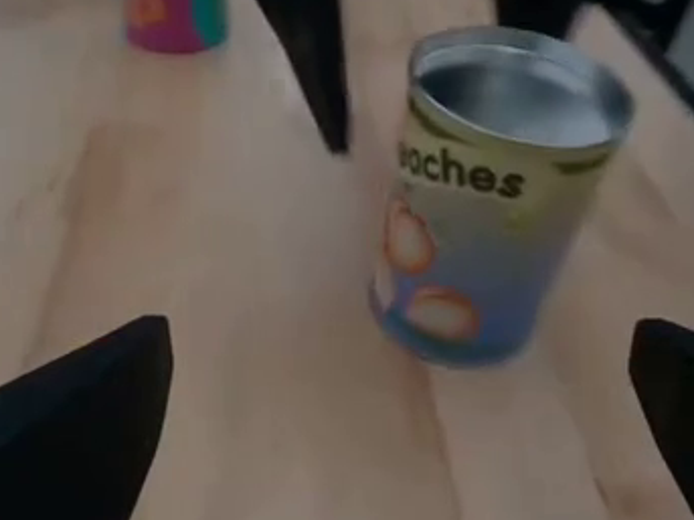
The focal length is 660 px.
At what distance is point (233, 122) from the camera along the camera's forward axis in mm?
331

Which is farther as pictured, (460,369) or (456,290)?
(460,369)

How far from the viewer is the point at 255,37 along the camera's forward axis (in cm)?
39.4

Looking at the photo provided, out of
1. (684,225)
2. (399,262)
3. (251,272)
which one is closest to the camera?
(399,262)

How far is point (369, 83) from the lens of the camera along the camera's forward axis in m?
0.370

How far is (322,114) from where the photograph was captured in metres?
0.220

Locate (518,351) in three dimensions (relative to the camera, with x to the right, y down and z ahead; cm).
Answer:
(6.4, 3.3, 24.2)

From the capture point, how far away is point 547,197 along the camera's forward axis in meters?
0.181

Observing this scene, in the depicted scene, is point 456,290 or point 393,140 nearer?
point 456,290

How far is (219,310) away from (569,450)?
0.132 meters

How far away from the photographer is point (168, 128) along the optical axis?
321 mm

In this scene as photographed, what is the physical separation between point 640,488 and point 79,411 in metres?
0.194

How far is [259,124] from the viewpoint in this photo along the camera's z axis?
33.2 cm

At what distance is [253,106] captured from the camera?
34.3 centimetres

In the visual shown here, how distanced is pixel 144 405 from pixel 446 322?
143 mm

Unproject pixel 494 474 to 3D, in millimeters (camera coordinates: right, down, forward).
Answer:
(47, 68, 211)

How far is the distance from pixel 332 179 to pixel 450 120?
138mm

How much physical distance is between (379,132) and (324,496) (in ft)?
0.645

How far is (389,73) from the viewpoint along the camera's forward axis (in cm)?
38.2

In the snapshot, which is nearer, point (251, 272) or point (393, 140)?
point (251, 272)

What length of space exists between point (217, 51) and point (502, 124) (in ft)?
0.796

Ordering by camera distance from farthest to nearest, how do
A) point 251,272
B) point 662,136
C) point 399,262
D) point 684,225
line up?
1. point 662,136
2. point 684,225
3. point 251,272
4. point 399,262

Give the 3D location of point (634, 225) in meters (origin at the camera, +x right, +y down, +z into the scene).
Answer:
(0.136, -0.016, 0.307)
